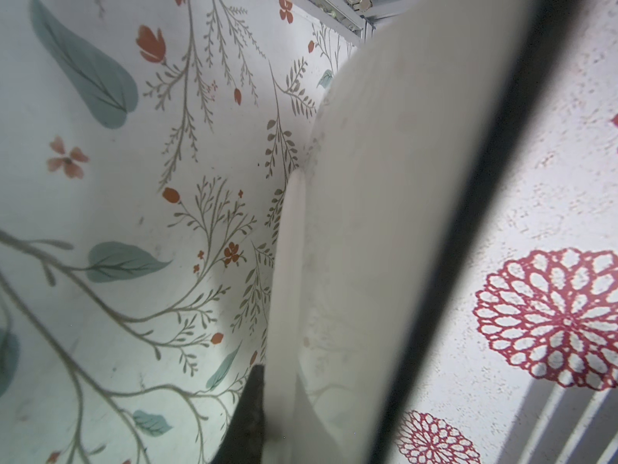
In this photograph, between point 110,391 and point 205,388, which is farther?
point 205,388

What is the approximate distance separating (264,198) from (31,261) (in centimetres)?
11.6

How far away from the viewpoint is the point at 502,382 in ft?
1.543

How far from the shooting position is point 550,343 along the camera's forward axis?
419mm

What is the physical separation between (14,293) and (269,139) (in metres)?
0.134

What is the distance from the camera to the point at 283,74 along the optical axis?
0.545ft

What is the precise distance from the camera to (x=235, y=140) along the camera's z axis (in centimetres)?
13.7

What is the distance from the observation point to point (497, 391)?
0.480 m

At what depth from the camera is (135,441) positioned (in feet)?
0.366

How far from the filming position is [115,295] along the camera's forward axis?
94 millimetres

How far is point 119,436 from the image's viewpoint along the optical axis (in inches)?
4.09

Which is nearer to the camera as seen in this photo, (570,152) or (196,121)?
(196,121)

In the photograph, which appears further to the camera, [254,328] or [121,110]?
[254,328]

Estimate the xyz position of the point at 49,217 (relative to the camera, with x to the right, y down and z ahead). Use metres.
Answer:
(-0.080, -0.004, 0.073)

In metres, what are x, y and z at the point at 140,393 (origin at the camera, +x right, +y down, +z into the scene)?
(-0.076, 0.068, 0.110)

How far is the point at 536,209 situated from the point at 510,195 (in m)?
0.033

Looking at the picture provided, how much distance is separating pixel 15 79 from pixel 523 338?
22.85 inches

